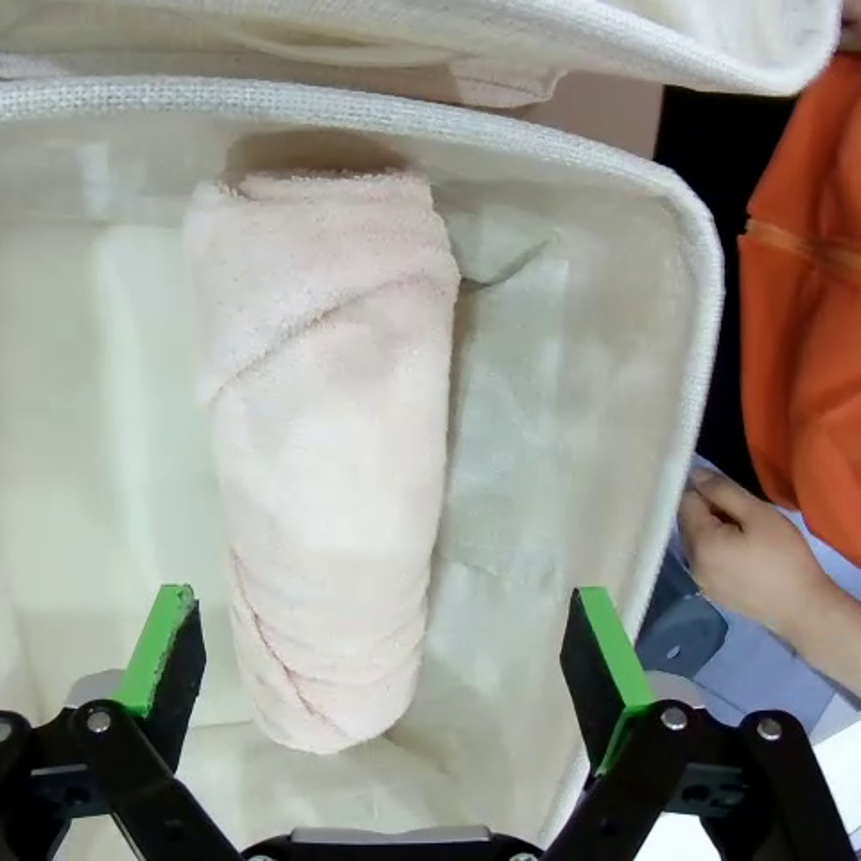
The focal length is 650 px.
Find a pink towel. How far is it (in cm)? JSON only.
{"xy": [325, 451], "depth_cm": 16.9}
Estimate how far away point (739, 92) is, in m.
0.117
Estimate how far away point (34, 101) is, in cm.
9.1
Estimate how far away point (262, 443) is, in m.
0.168
